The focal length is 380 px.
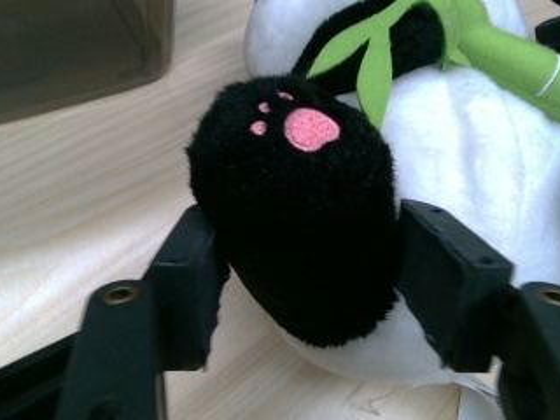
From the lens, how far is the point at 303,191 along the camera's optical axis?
87 mm

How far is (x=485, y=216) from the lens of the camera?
0.333ft

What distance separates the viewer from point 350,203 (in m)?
0.089

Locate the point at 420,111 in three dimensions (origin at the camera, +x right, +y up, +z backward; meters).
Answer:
(0.044, 0.031, -0.119)

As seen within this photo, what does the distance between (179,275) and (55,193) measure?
154 mm

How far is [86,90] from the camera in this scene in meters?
0.216

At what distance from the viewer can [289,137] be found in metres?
0.089

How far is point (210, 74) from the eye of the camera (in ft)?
0.823

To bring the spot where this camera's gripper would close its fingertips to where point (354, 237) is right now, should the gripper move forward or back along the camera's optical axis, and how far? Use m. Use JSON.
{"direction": "back", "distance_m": 0.019}

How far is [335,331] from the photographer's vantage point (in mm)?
117

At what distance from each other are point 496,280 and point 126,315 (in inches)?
2.52

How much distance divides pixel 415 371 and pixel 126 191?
0.516ft

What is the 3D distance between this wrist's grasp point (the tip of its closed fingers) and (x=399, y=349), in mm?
47

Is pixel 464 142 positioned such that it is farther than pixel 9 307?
No

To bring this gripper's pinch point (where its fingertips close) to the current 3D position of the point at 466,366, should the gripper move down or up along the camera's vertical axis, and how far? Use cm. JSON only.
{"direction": "down", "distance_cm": 2.3}

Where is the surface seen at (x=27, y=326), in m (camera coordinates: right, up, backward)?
(-0.106, -0.049, -0.158)

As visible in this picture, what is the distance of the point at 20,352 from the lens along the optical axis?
6.02 inches

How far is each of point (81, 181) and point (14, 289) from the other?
6.0 cm

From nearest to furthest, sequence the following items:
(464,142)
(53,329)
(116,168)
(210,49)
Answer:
(464,142) < (53,329) < (116,168) < (210,49)

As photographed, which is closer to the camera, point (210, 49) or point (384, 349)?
point (384, 349)

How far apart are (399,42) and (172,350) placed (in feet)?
0.358

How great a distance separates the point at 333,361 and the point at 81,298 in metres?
0.113

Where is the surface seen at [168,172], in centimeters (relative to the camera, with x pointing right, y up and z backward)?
(-6.1, 2.1, -20.8)

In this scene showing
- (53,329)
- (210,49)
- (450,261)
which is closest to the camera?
(450,261)

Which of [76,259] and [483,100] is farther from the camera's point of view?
[76,259]

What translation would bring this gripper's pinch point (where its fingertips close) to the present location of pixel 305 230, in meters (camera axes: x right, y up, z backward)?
(-0.004, 0.003, 0.023)

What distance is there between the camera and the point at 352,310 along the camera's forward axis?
0.106m
